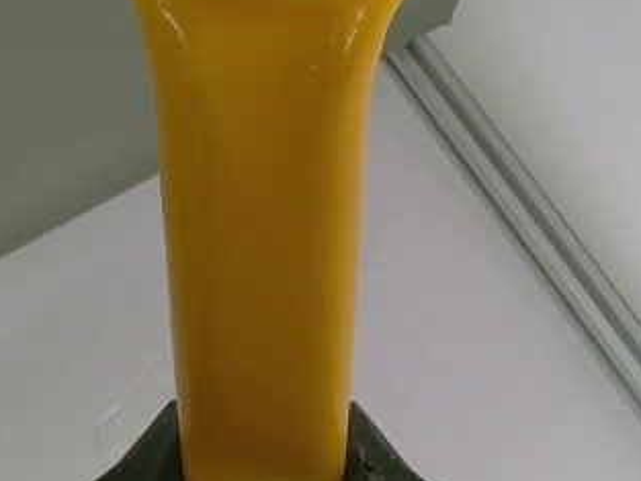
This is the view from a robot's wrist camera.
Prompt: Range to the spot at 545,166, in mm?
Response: 583 mm

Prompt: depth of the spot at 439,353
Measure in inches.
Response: 22.1 in

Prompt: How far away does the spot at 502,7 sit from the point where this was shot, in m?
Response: 0.538 m

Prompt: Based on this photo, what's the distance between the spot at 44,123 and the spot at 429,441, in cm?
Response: 32.0 cm

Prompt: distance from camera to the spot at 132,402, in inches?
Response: 20.3 in

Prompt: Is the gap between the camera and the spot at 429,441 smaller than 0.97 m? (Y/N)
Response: Y

